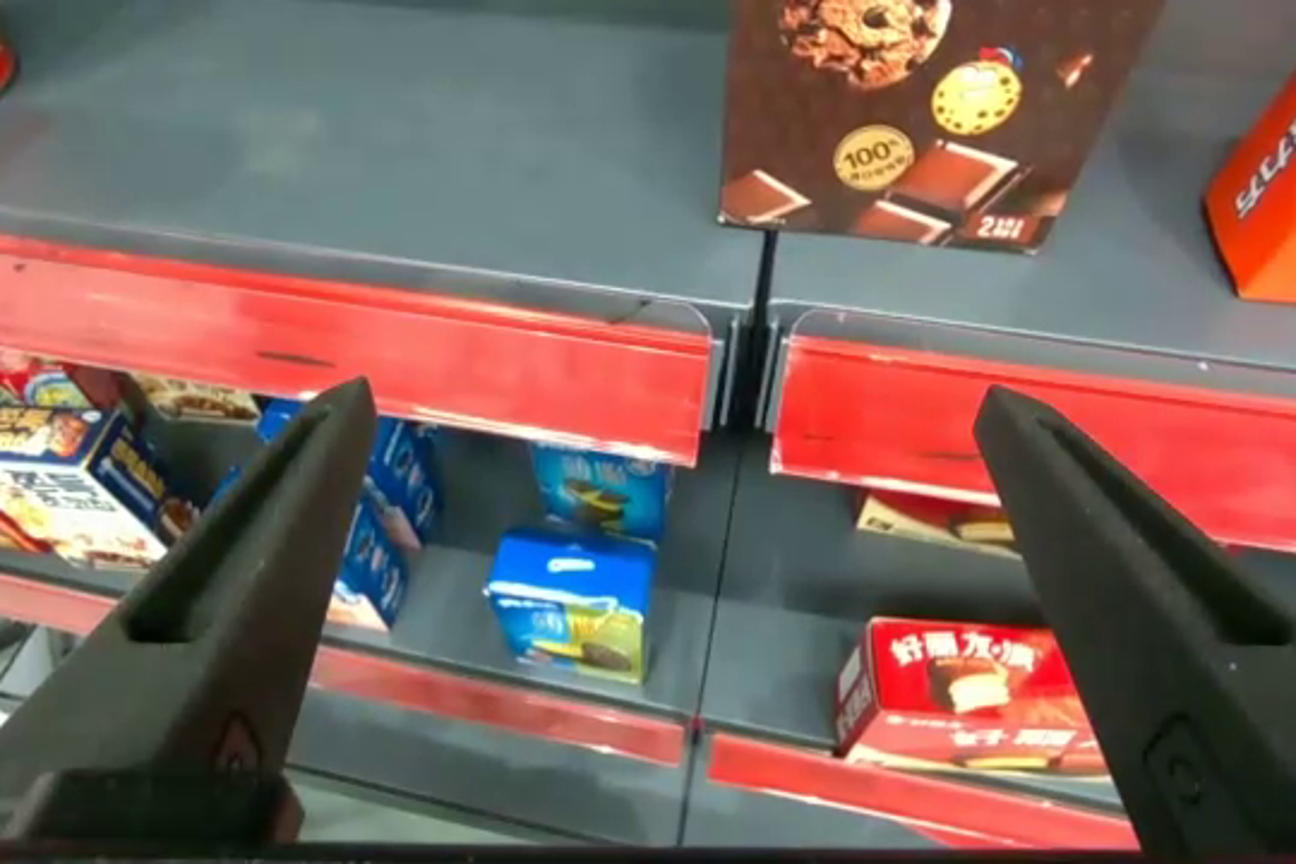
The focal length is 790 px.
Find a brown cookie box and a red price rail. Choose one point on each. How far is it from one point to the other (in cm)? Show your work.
Brown cookie box: pixel (978, 188), depth ~ 20.3 cm
Red price rail: pixel (205, 214), depth ~ 24.7 cm
Gap across the image ~ 22.5 cm
Depth gap = 24.7 - 20.3 = 4.4 cm
Straight-line distance = sqrt(gap across the image**2 + depth gap**2) = sqrt(22.5**2 + 4.4**2) = 22.9 cm
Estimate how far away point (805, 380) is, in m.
0.209
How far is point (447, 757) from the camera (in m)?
0.696
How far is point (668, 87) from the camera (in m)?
0.273
